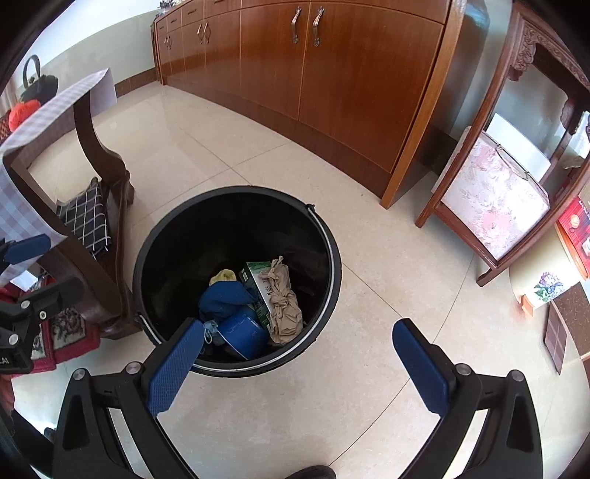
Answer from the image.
Is the spot at (202, 404) more in the foreground than the black bucket seen at (332, 258)? no
What's the camera depth reading for the blue cup seen at (242, 337) in inches? 12.0
The spot at (118, 338) farther than the spot at (189, 206) by in inches? 3.7
i need the depth for the spot at (176, 260)
I need it in inches. 11.5
At what distance from the camera does the spot at (446, 173) appear in inches? 18.0
Give me the range from the camera to the spot at (179, 297). I need it in inches. 12.0
In this picture, how far from the camera is the spot at (262, 95) in inches? 28.7
